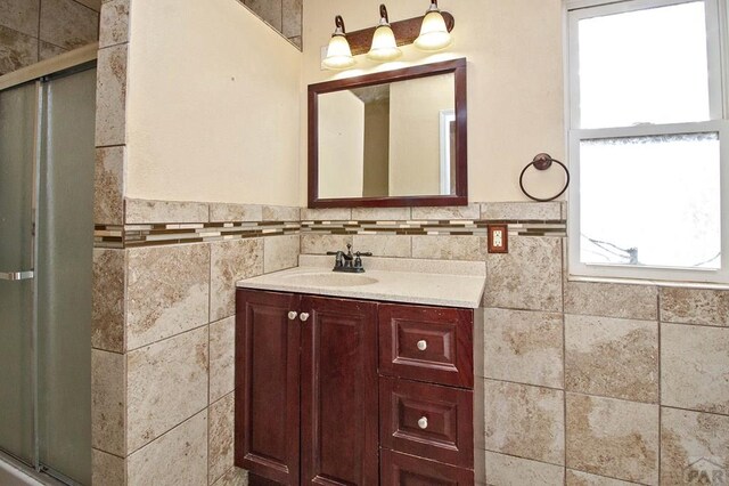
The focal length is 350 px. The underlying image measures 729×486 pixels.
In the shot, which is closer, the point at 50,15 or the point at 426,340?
the point at 426,340

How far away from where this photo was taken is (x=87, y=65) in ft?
4.31

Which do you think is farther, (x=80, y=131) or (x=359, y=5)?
(x=359, y=5)

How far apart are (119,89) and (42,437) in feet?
4.77

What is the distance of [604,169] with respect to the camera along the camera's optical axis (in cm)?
150

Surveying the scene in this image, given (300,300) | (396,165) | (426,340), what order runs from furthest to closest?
(396,165) → (300,300) → (426,340)

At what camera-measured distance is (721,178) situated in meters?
1.32

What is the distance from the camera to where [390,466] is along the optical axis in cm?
117

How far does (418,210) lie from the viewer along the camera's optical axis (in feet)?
5.56

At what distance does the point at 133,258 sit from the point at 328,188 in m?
1.04

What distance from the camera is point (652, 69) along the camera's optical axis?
4.72ft

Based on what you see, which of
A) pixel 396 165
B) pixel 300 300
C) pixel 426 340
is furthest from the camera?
pixel 396 165

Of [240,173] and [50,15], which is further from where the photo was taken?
[50,15]

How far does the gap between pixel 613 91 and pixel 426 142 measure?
81cm

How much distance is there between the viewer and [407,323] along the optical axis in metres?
1.17

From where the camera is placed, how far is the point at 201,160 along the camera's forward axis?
132 centimetres

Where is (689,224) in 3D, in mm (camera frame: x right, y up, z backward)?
(1282, 74, -1372)

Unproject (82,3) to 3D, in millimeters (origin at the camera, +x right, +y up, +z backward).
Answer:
(-1729, 1464, -2135)

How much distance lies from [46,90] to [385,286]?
1.62 m

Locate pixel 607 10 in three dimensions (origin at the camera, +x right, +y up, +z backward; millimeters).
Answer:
(1039, 991, -1487)

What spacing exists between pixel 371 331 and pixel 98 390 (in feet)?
2.89

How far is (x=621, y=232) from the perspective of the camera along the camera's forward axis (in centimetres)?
148

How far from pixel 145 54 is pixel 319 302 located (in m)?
1.01
